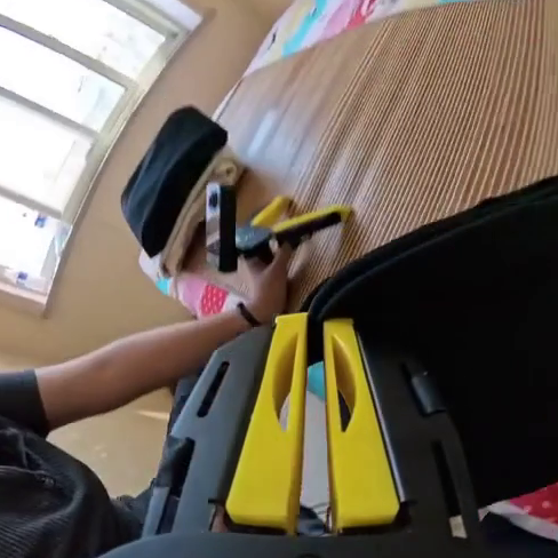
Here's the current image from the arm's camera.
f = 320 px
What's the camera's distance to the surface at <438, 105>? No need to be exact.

The surface at <438, 105> is at a depth of 0.5 m.

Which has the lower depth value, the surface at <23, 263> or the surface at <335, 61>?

Between the surface at <23, 263> and the surface at <335, 61>, the one closer to the camera is the surface at <335, 61>.

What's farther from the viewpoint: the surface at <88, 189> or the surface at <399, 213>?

Of the surface at <88, 189> and the surface at <399, 213>, the one farther from the camera is the surface at <88, 189>.

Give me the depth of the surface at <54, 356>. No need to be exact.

From the viewpoint of this photo, the surface at <54, 356> is 1.7 m away.

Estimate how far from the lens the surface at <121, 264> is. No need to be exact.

Judging by eye, the surface at <121, 264> is 1.8 m from the camera.

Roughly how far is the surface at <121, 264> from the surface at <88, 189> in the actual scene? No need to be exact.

The real-world distance between the surface at <121, 264> and the surface at <88, 189> is approximately 0.5 m.

